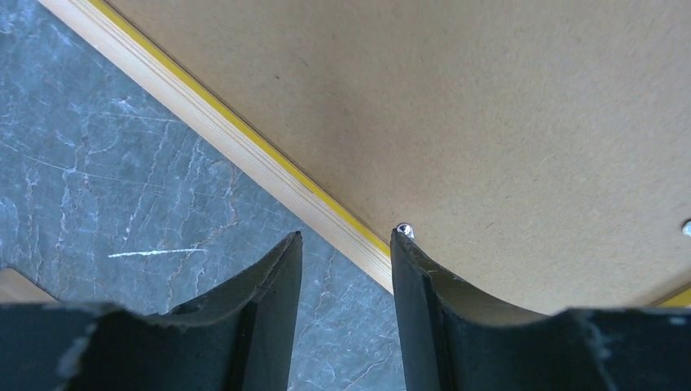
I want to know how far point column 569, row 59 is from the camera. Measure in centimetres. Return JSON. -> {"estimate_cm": 14.7}
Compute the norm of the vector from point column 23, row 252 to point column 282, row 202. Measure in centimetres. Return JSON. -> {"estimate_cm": 19.0}
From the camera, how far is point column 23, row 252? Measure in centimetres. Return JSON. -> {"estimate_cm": 23.2}
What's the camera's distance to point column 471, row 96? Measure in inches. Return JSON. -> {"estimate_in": 6.2}
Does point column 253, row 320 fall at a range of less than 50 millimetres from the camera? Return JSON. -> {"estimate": false}
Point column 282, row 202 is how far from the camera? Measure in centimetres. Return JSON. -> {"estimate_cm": 18.6}
